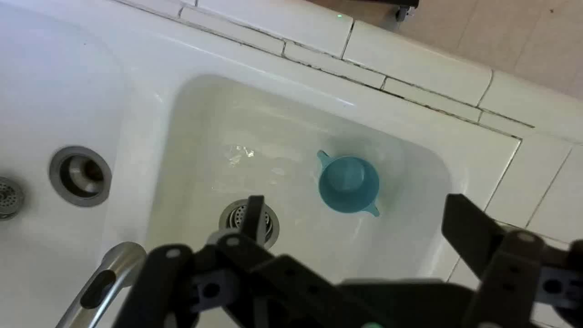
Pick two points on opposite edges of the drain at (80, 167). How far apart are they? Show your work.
Real size ≈ 11.0 cm
Endpoints: (74, 204), (85, 147)
Size in pixels = √((85 - 74)² + (204 - 147)²) = 58 px
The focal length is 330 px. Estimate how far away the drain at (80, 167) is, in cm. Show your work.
Depth = focal length · real size / size in pixels = 330 · 11.0 / 58 = 62.6 cm
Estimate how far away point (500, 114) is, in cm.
48.8
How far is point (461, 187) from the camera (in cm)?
48.8
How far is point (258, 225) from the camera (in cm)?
12.9
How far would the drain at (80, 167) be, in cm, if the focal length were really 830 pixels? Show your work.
Depth = focal length · real size / size in pixels = 830 · 11.0 / 58 = 157.4 cm
